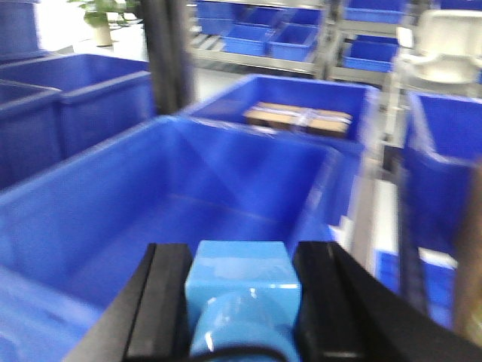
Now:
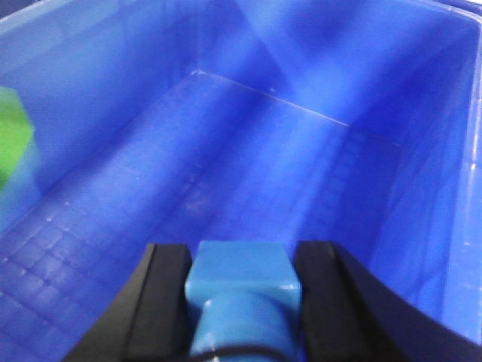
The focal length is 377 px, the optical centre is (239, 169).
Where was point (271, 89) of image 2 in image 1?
[223, 201]
